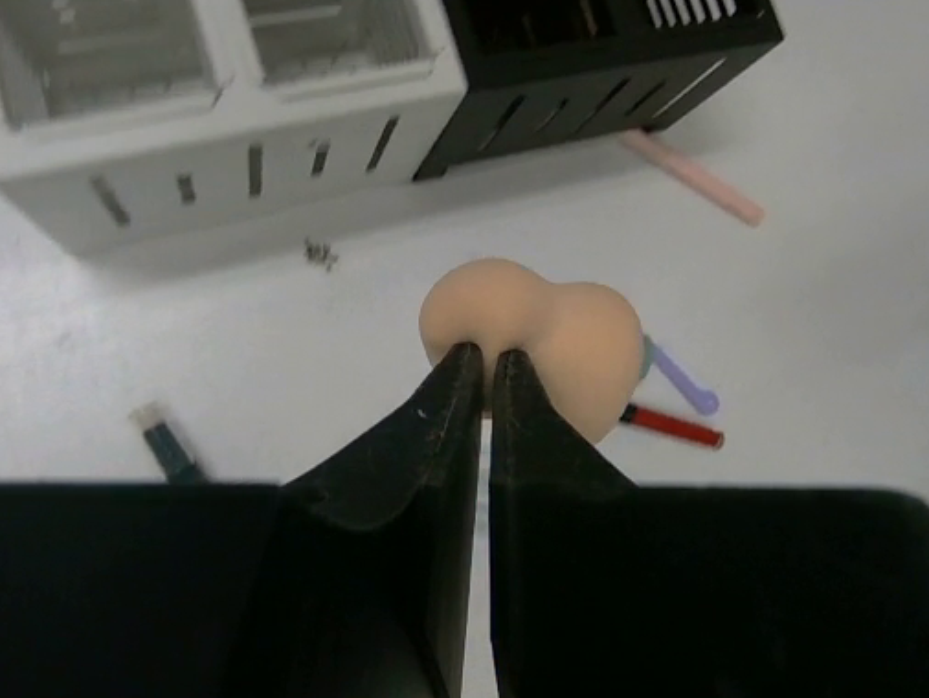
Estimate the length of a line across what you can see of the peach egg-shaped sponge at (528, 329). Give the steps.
Actual size ≈ 4.9 cm
Edges: (437, 284), (637, 383)
Size in the image = √((637 − 437)² + (383 − 284)²) = 223 px
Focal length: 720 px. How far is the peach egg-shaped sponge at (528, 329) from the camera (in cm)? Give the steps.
Depth = focal length × actual size ÷ size in the image = 720 × 4.9 ÷ 223 = 15.8 cm
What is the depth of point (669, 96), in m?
0.428
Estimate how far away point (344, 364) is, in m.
0.402
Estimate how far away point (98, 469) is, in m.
0.352
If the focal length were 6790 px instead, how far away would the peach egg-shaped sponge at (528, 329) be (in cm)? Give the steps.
Depth = focal length × actual size ÷ size in the image = 6790 × 4.9 ÷ 223 = 149.2 cm
